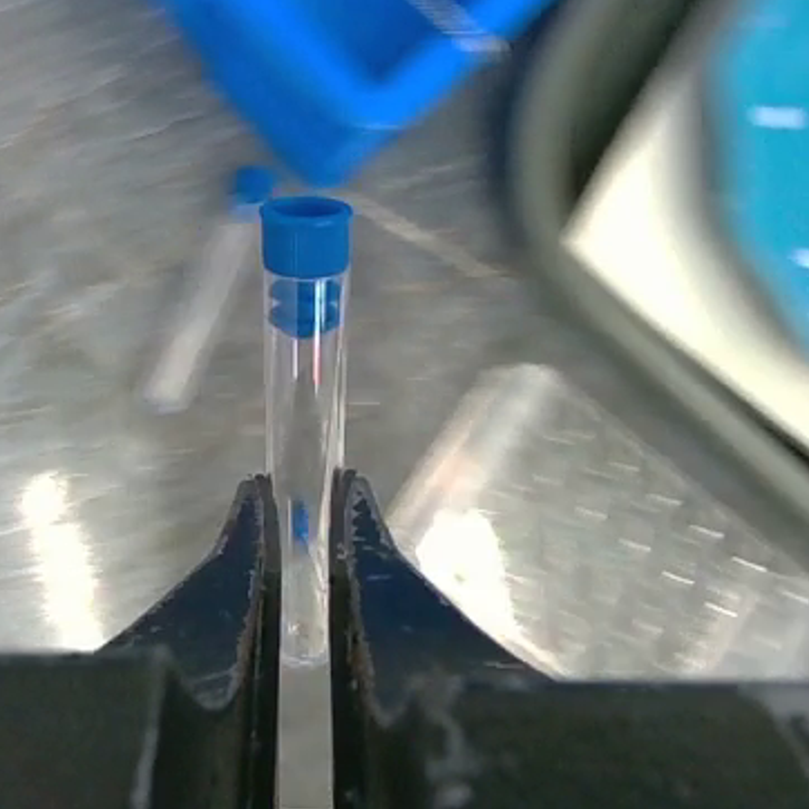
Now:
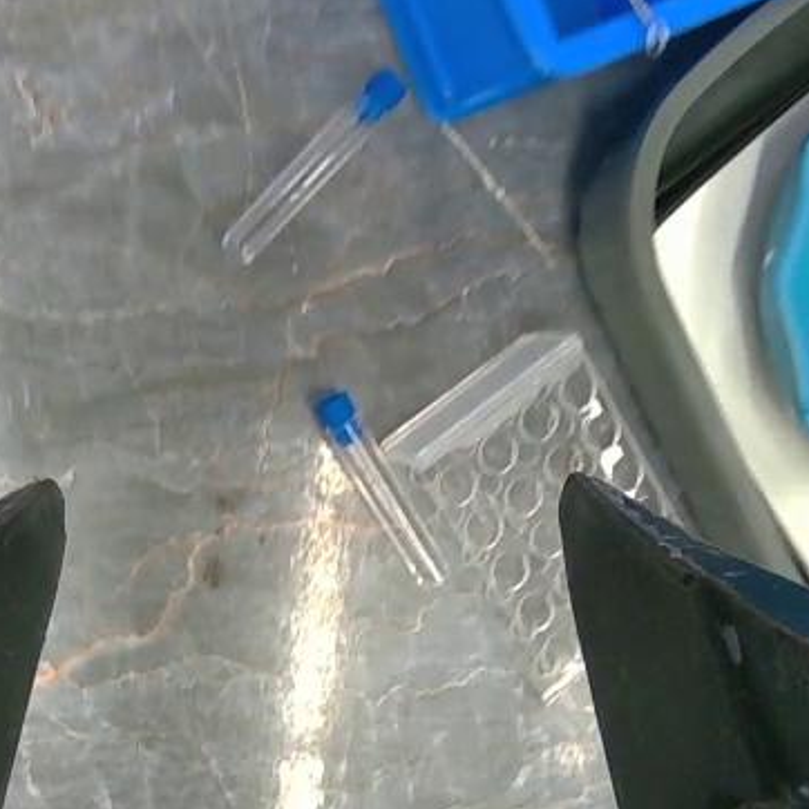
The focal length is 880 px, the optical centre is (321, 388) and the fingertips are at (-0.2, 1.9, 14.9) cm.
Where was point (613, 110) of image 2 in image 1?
[511, 101]
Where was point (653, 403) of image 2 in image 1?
[654, 400]
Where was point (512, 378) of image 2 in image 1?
[486, 426]
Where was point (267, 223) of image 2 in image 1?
[180, 360]
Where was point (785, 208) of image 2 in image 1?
[719, 145]
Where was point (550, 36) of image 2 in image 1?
[359, 89]
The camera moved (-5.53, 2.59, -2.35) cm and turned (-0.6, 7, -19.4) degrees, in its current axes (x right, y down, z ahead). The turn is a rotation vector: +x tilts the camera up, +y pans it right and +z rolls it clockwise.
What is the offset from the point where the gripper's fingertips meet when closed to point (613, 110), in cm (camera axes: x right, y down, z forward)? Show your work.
Match in image 1: (511, 101)
Lens distortion: small
With the camera's turn undone = (511, 101) rotated by (0.6, -7, 19.4) degrees = (487, 158)
Shift in x = 487 - 613 = -126 px
Pixels from centre = 487 - 321 = 166 px
Depth = (focal length * move right - pixels from centre * move ahead) / shift = (880 * (-5.53) - 166 * (-2.35)) / (-126) = (-4866.4 - (-390.1)) / (-126) = -4476.3 / (-126) = 35.5 cm
Right of the camera = (x - centre x) * depth / focal length = (613 - 321) * 35.5 / 880 = 11.8 cm
Down from the camera = (y - centre y) * depth / focal length = (110 - 388) * 35.5 / 880 = -11.2 cm
Offset = (right, down, depth) - fingertips = (11.8, -11.2, 35.5) - (-0.2, 1.9, 14.9) = (12.0, -13.1, 20.6) cm
Is that point where the fingertips would close? no
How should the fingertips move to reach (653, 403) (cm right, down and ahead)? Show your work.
Match in image 1: (654, 400)
Lens distortion: small
With the camera's turn undone = (654, 400) rotated by (0.6, -7, 19.4) degrees = (517, 479)
Shift in x = 517 - 653 = -136 px
Pixels from centre = 517 - 321 = 196 px
Depth = (focal length * move right - pixels from centre * move ahead) / shift = (880 * (-5.53) - 196 * (-2.35)) / (-136) = (-4866.4 - (-460.6)) / (-136) = -4405.8 / (-136) = 32.4 cm
Right of the camera = (x - centre x) * depth / focal length = (653 - 321) * 32.4 / 880 = 12.2 cm
Down from the camera = (y - centre y) * depth / focal length = (403 - 388) * 32.4 / 880 = 0.6 cm
Offset = (right, down, depth) - fingertips = (12.2, 0.6, 32.4) - (-0.2, 1.9, 14.9) = (12.4, -1.3, 17.5) cm
Is that point where the fingertips would close? no
